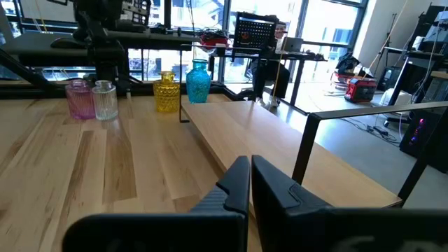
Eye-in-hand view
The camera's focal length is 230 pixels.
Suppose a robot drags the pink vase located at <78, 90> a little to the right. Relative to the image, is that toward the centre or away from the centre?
toward the centre
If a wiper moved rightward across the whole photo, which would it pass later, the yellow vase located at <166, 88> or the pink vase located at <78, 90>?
the yellow vase
